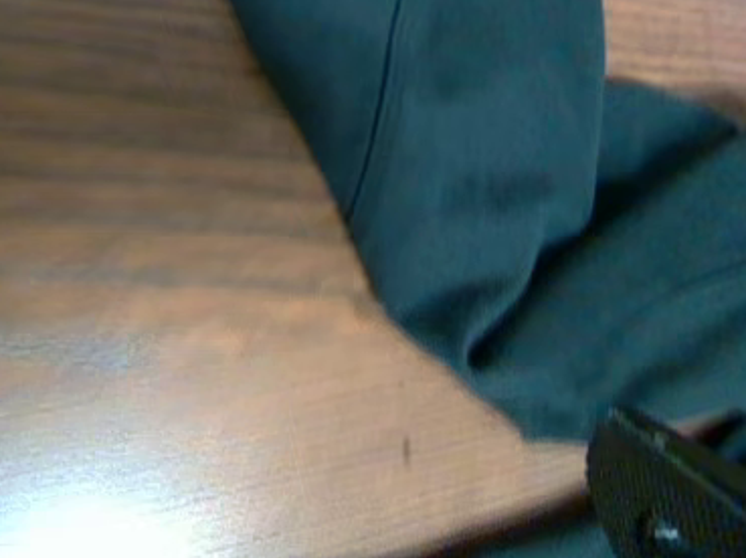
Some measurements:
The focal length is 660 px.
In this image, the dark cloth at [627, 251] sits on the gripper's right.
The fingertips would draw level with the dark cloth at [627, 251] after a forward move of 12.9 cm.
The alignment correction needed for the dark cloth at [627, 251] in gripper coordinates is 11.7 cm right and 4.1 cm down.
